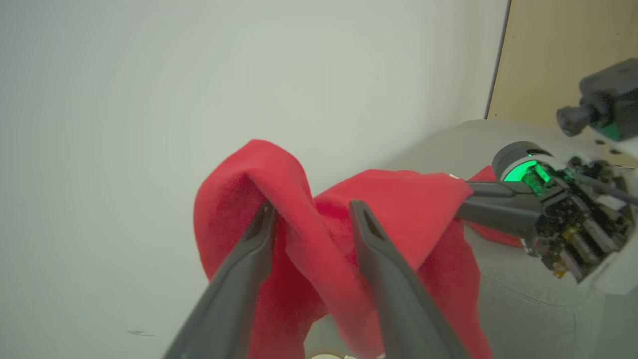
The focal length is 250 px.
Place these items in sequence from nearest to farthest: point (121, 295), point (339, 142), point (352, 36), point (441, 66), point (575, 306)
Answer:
point (575, 306) < point (121, 295) < point (352, 36) < point (339, 142) < point (441, 66)

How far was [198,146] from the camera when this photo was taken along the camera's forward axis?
0.477 metres

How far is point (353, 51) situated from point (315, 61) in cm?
14.2

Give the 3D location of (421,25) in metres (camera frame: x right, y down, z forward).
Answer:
(0.363, -0.527, 0.854)

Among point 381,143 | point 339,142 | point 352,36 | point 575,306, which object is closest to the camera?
point 575,306

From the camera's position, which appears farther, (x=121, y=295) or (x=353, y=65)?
(x=353, y=65)

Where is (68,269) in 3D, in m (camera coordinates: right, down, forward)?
(-0.424, 0.162, 0.384)

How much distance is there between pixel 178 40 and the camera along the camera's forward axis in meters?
0.395

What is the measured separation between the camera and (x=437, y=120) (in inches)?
47.13

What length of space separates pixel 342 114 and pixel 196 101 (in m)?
0.412

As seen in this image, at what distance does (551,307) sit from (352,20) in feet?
2.335

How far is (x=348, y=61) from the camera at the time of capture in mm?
676

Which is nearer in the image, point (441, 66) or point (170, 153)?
point (170, 153)

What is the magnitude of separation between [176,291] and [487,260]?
2.052ft

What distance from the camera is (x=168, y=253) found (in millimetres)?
497

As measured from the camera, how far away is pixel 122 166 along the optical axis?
1.315 feet

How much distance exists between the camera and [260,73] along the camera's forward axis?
0.515 meters

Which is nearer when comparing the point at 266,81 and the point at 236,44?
the point at 236,44

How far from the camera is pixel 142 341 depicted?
0.506 m

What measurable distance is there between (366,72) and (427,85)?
0.432 metres

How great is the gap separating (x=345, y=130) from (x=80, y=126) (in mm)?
609

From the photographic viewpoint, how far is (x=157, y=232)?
1.546ft

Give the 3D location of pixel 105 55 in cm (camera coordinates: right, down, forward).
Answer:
(-31.4, -17.4, 33.9)
